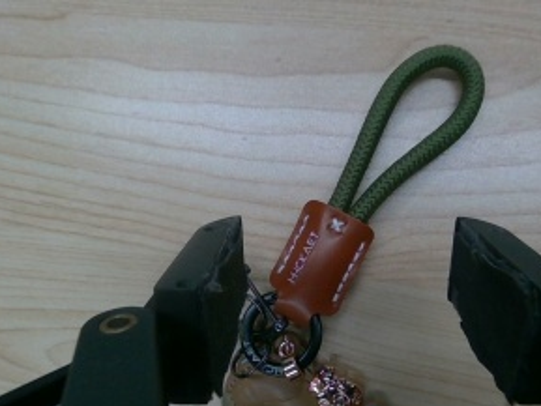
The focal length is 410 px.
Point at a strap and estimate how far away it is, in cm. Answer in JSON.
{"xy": [440, 57], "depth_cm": 13.1}
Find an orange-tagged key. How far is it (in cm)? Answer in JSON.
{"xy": [322, 255], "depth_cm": 13.0}
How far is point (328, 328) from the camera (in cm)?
14.0
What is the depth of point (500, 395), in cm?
13.3
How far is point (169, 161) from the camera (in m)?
0.149
